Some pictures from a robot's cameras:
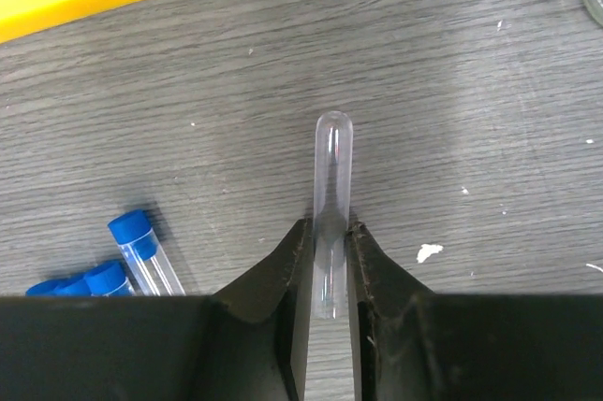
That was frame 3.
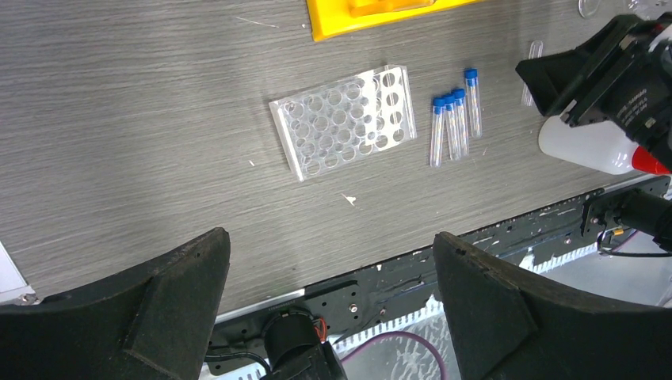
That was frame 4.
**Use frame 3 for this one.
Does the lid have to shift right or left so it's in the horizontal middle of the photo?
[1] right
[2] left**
[1] right

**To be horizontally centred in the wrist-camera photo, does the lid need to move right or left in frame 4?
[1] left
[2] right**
[1] left

